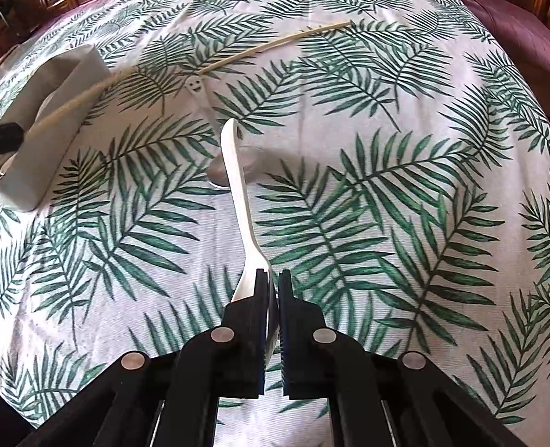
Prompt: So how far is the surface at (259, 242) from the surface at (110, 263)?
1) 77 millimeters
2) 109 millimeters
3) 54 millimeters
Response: 2

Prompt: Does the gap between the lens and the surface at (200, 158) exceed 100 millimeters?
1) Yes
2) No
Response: 1

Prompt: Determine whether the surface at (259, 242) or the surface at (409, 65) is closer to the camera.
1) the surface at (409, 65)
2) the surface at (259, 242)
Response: 2

